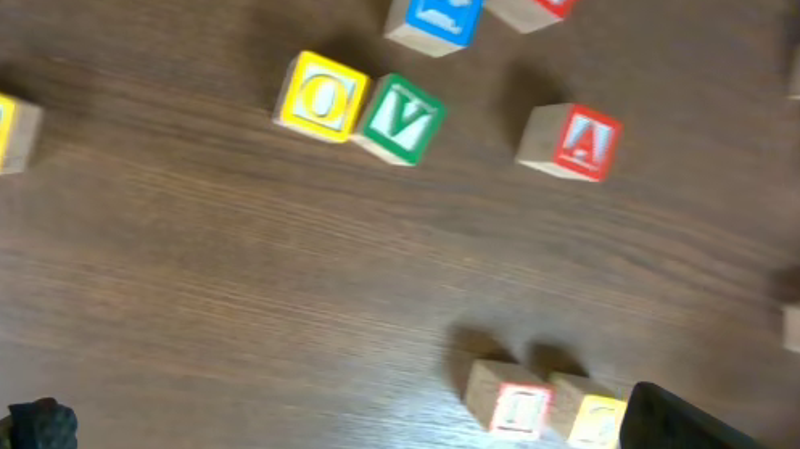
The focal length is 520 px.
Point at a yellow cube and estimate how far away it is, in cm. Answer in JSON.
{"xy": [324, 95], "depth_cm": 21.9}
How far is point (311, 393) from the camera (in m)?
0.274
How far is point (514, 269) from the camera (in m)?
0.287
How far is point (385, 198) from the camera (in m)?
0.264
